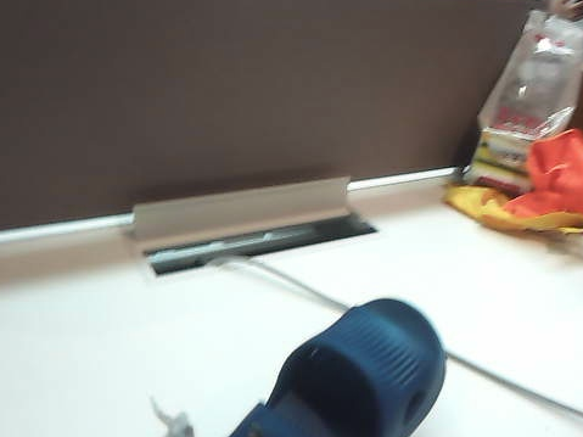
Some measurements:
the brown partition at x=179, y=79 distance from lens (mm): 715
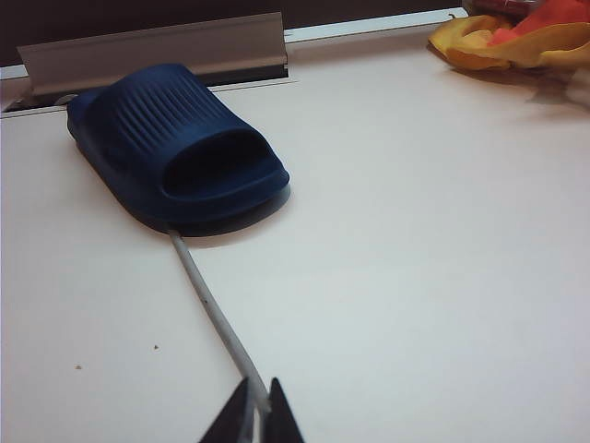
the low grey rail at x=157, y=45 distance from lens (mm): 584
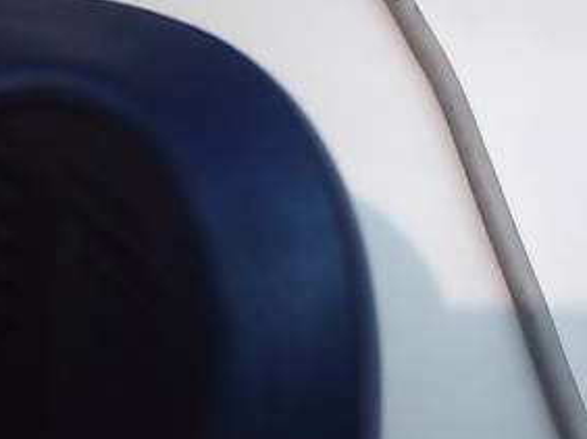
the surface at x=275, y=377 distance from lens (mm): 88
